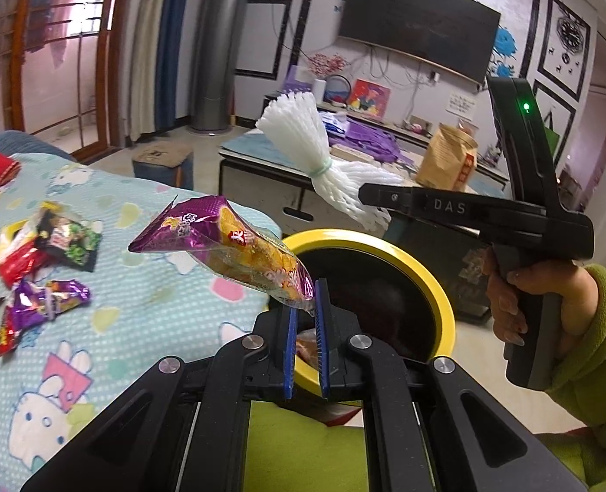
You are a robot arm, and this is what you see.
Looking at this photo, is the surface at (x=425, y=264) or the surface at (x=206, y=240) farther from where the picture was taken?

The surface at (x=425, y=264)

Looking at this photo, is the surface at (x=475, y=177) farther from the camera than the surface at (x=76, y=172)? (Y/N)

Y

Camera-to-surface at (x=246, y=33) range?

1771 millimetres

